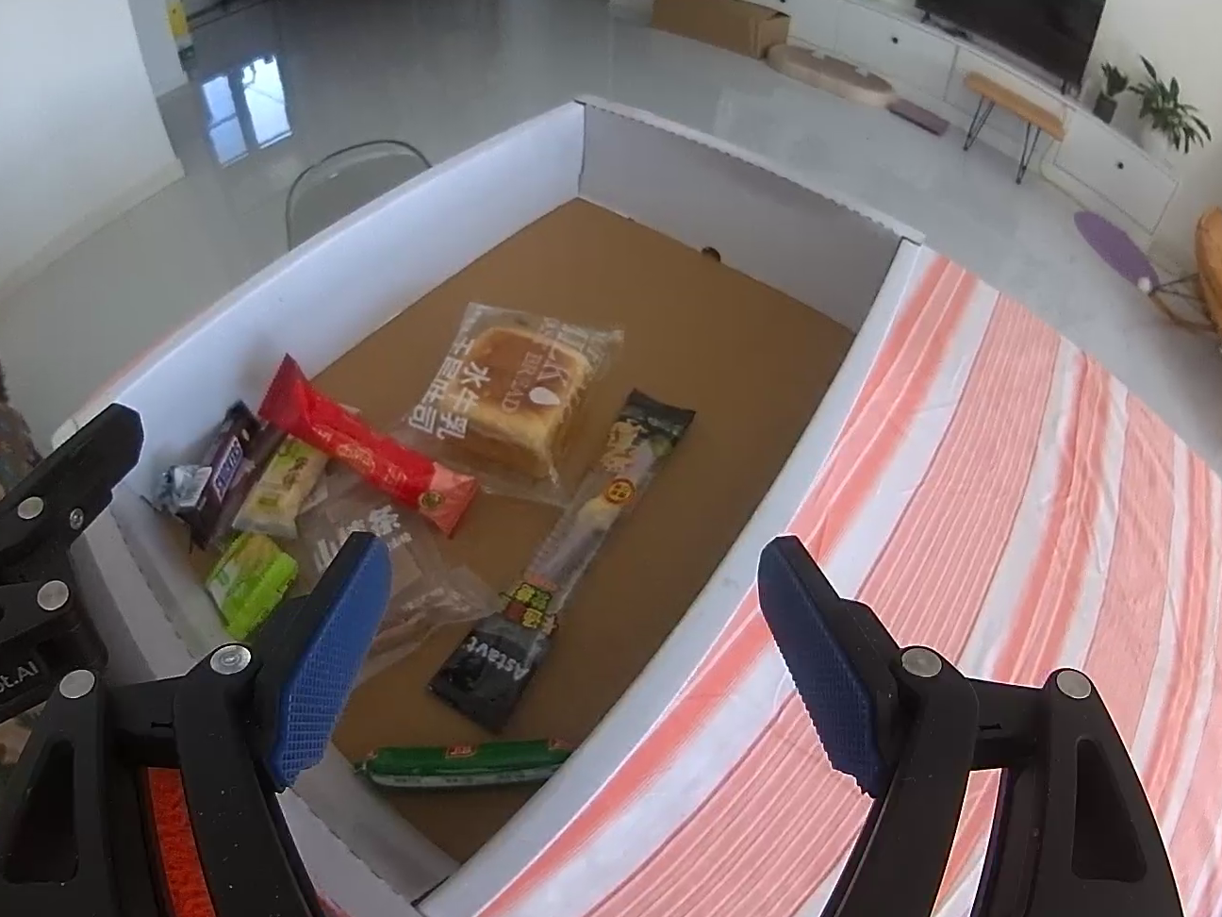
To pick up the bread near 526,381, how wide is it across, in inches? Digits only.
2.5

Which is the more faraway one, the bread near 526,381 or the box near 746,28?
box

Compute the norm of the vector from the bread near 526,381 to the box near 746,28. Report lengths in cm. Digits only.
258.3

